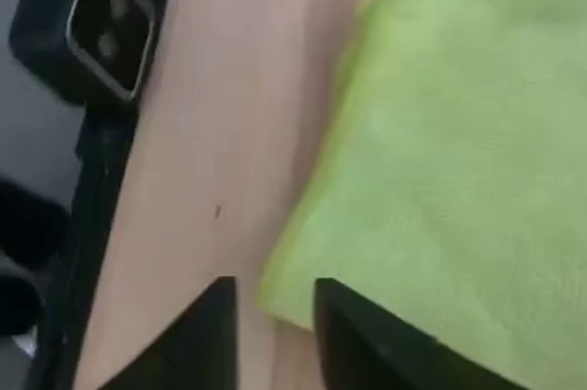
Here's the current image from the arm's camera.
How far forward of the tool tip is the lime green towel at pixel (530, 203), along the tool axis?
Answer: 60 millimetres
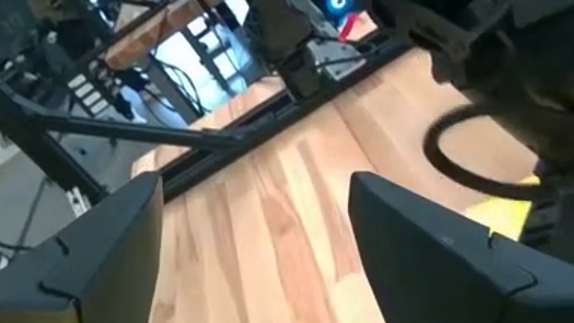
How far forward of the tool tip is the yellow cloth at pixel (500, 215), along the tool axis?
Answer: 262 millimetres
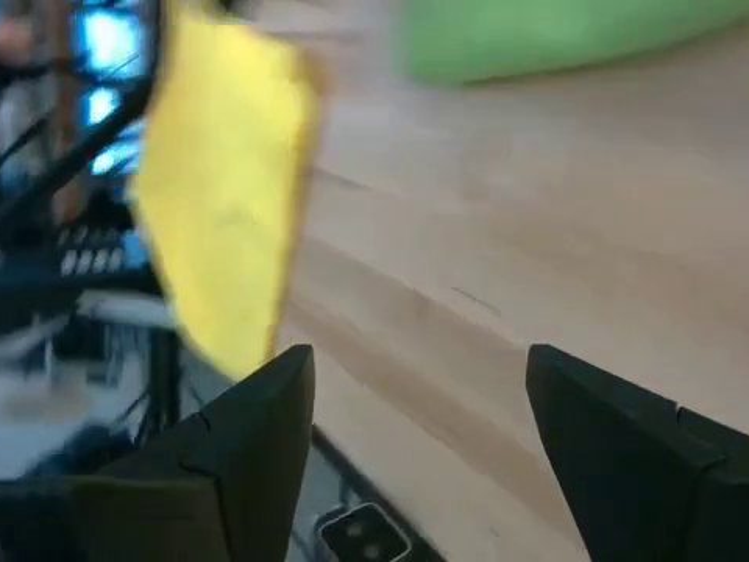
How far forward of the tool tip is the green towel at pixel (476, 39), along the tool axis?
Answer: 161 millimetres
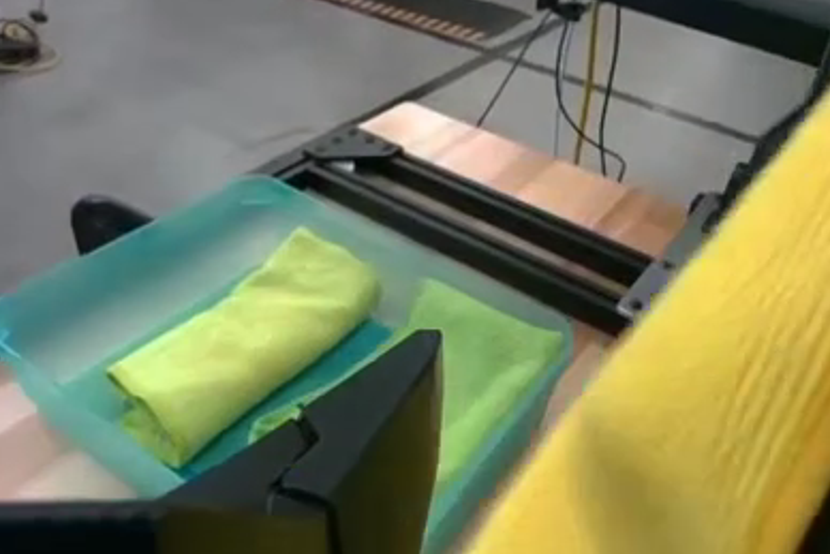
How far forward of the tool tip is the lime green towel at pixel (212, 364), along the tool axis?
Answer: 219 millimetres
